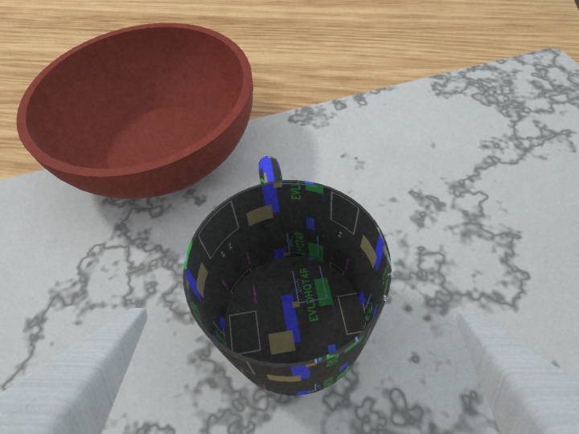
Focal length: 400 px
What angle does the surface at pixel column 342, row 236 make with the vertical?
3 degrees.
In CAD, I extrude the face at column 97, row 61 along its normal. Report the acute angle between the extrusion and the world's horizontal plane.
10 degrees.
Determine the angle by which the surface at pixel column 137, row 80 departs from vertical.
35 degrees.
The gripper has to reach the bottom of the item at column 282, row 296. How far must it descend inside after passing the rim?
5.8 centimetres.
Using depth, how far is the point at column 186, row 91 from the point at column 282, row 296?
16.5 centimetres.
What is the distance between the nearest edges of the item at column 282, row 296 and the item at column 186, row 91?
2.4 centimetres.
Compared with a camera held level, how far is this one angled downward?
56 degrees.
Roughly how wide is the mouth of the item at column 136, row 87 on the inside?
12.0 centimetres.
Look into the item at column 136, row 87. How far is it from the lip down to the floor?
4.5 centimetres.
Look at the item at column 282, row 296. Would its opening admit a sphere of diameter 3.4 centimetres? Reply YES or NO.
YES.
